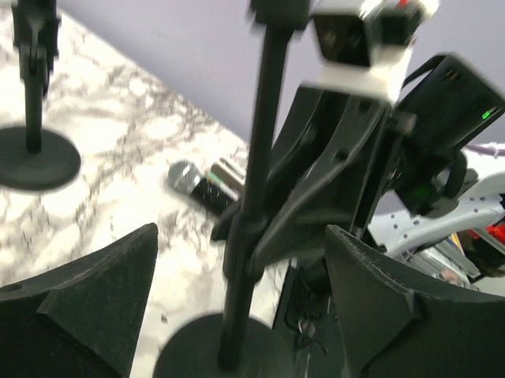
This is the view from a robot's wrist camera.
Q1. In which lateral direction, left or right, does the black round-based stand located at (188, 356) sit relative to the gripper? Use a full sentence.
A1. The lateral correction needed for the black round-based stand located at (188, 356) is to the left.

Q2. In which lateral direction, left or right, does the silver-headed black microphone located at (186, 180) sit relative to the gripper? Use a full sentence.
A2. The lateral correction needed for the silver-headed black microphone located at (186, 180) is to the left.

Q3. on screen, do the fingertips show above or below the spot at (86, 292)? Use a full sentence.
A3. The fingertips appear above the spot at (86, 292) in the photo.

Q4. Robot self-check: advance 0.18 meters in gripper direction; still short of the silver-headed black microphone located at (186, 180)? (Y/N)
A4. Y

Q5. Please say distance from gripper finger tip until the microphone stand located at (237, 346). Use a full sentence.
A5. The gap from the gripper tips to the microphone stand located at (237, 346) is around 0.104 meters.

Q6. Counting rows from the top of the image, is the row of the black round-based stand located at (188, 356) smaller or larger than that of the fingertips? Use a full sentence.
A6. The row number is larger for the black round-based stand located at (188, 356).

